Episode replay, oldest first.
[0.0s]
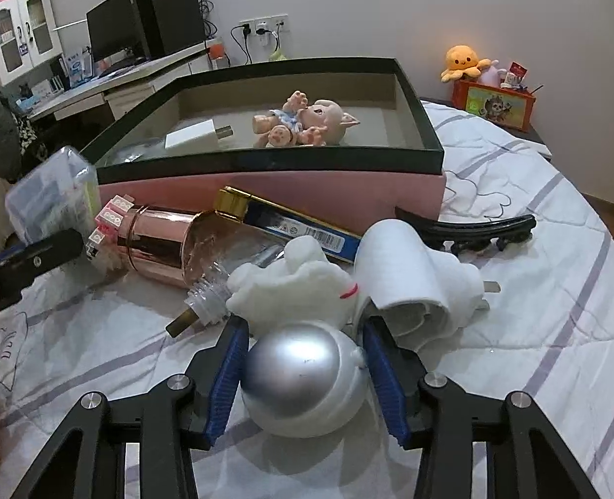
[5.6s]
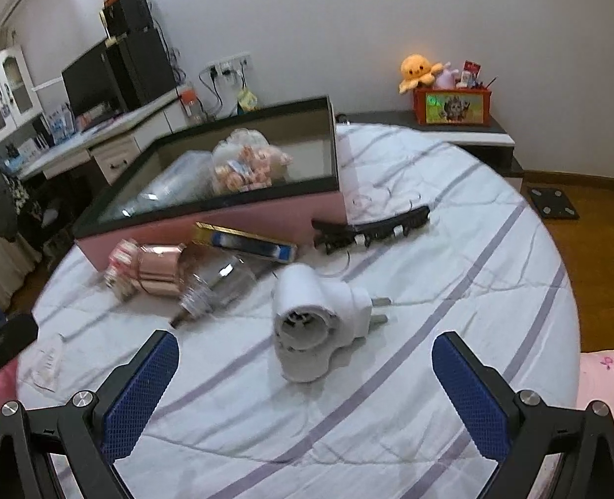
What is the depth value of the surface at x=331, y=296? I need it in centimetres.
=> 15.8 cm
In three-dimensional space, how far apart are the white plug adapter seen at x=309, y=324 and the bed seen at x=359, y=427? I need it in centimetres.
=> 6.2 cm
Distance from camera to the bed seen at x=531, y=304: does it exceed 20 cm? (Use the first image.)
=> no
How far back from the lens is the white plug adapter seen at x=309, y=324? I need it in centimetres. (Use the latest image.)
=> 16.3 cm
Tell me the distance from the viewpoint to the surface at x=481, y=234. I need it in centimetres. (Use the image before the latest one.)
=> 15.0 cm
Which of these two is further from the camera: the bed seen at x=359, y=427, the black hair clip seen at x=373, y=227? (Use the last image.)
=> the black hair clip
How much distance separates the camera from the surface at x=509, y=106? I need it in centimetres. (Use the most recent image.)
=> 111.2 cm
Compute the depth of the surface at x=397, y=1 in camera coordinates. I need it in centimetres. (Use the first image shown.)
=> 88.9 cm
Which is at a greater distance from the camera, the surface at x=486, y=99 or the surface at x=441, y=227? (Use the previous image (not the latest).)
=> the surface at x=486, y=99
